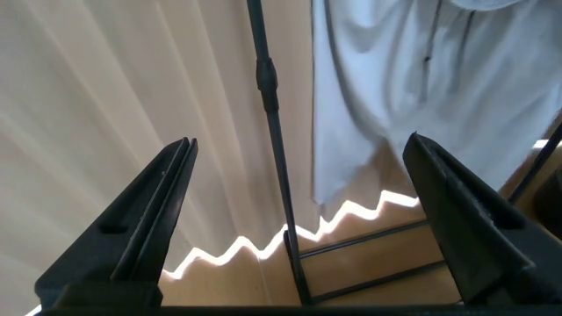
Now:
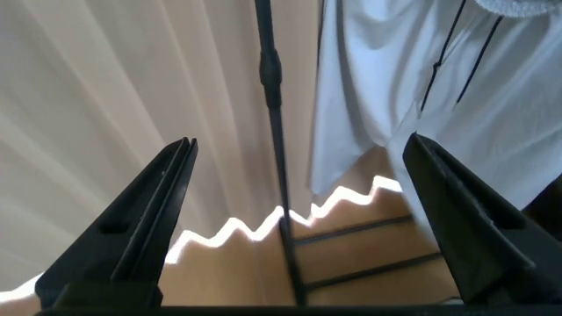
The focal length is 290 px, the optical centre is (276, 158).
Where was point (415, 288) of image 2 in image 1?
[427, 297]
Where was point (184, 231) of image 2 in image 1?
[193, 248]
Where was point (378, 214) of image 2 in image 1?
[385, 226]
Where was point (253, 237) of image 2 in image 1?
[260, 255]
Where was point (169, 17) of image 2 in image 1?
[173, 35]
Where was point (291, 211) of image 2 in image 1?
[297, 226]
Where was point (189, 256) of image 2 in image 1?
[196, 273]
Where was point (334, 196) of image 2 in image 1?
[341, 211]
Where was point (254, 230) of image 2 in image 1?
[261, 249]
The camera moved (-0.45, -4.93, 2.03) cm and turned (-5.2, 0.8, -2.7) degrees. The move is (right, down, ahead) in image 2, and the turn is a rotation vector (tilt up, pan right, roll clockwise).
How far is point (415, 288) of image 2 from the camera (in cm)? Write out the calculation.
Same point in image 1: (427, 297)
Lens distortion: small
With the camera's turn undone = (427, 297) rotated by (5.2, -0.8, 2.7) degrees = (410, 272)
Shift in y = 272 - 288 = -16 px
Pixels from centre = 272 - 158 = 114 px
Depth = (focal length * move down - pixels from centre * move ahead) / shift = (290 * (-4.93) - 114 * 2.03) / (-16) = (-1429.7 - 231.42) / (-16) = -1661.12 / (-16) = 103.8 cm
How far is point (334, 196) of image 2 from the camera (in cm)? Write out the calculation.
Same point in image 1: (341, 211)
Lens distortion: small
With the camera's turn undone = (341, 211) rotated by (5.2, -0.8, 2.7) degrees = (334, 187)
Shift in y = 187 - 196 = -9 px, too small to triangulate
Estimated depth: about 122.0 cm
